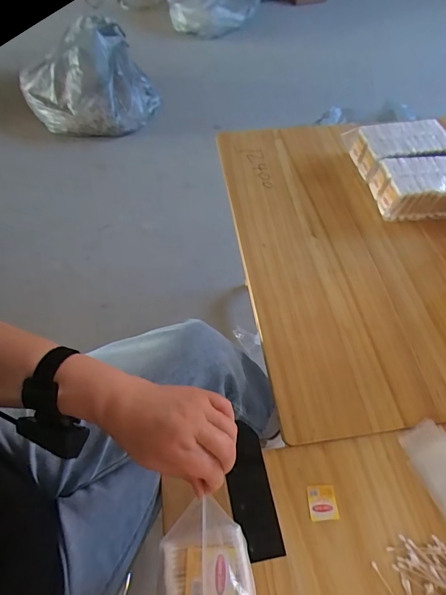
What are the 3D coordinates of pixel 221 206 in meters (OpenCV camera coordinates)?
(-0.005, -0.375, 1.512)

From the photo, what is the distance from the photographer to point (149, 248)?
1461 mm

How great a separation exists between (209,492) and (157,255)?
120.0cm

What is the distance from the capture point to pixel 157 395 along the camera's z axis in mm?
346

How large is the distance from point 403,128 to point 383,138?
5.4cm

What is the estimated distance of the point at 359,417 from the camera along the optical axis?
579mm

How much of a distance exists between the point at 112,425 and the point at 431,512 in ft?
1.522

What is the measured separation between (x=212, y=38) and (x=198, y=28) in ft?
0.473

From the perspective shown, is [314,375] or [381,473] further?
[314,375]

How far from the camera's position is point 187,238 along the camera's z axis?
4.876 feet

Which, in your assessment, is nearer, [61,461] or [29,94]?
[61,461]

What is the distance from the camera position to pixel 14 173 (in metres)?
1.473

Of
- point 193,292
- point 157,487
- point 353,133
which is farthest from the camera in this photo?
point 193,292

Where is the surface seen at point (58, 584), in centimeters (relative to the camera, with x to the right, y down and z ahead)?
(-17.8, 31.1, 39.9)

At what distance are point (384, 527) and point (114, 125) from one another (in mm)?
1525

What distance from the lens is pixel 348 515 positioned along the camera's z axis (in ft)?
1.694

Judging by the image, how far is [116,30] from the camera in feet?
4.359

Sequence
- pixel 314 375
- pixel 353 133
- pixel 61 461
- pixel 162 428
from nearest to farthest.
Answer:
pixel 162 428 → pixel 61 461 → pixel 314 375 → pixel 353 133

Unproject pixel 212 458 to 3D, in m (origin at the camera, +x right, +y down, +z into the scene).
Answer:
(-0.009, 0.140, 0.319)

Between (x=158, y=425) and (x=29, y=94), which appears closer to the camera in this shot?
(x=158, y=425)

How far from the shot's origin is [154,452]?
32.2 centimetres

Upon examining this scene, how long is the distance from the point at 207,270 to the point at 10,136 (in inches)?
37.84

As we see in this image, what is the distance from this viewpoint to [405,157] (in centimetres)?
80.5
